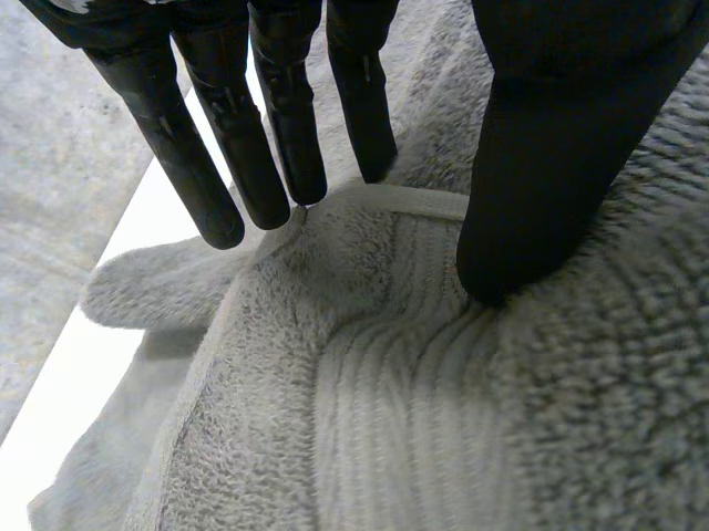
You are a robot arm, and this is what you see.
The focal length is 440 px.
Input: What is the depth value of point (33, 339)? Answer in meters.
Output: I'd estimate 0.460 meters.
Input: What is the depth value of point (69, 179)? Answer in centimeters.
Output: 51.3 centimeters.
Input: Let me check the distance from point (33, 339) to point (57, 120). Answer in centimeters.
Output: Around 26.0 centimeters, point to point.
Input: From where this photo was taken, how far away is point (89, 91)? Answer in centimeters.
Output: Maybe 54.8 centimeters.
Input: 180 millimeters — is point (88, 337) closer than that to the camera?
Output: Nope
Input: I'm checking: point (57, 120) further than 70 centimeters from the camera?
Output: Nope
